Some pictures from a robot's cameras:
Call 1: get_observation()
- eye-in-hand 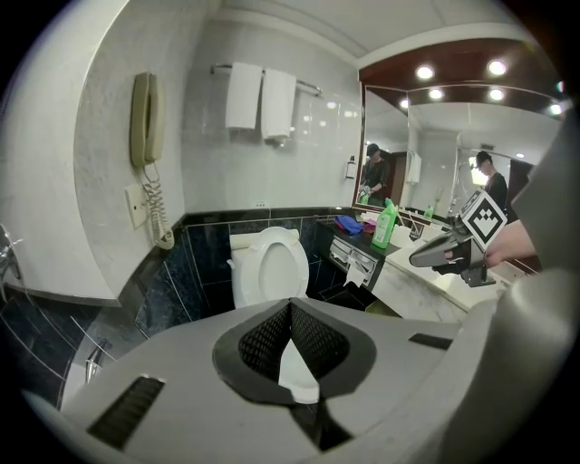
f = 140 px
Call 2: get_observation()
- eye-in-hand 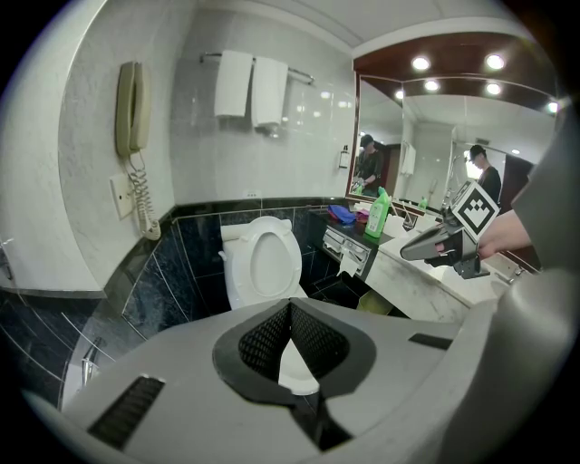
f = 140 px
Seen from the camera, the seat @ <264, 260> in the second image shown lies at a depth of 662 mm.
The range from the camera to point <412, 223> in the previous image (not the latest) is 795 mm.
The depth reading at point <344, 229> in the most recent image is 713 mm.
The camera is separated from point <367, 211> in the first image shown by 1027 mm.
